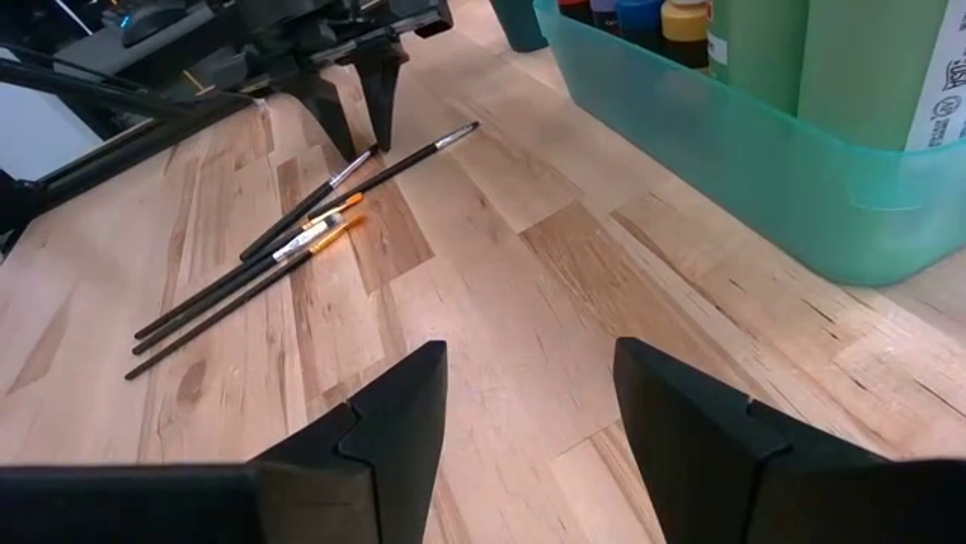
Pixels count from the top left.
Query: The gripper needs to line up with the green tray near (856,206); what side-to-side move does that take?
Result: 10.2cm right
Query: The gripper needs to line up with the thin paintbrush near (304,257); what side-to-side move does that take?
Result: 13.4cm left
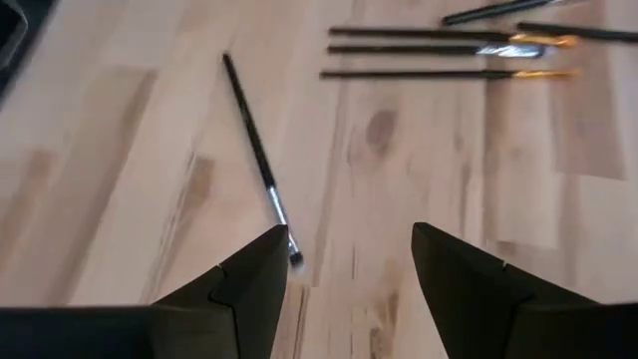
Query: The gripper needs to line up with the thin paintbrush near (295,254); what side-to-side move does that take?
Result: 2.8cm left
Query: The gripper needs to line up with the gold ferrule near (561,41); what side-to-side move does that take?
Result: 15.8cm right
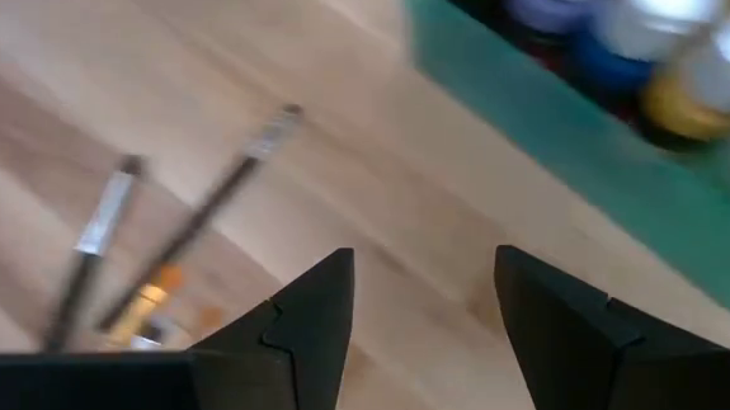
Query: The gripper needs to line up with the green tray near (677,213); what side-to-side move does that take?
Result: 10.8cm right
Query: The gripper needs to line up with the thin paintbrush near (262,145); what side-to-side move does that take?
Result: 7.9cm left
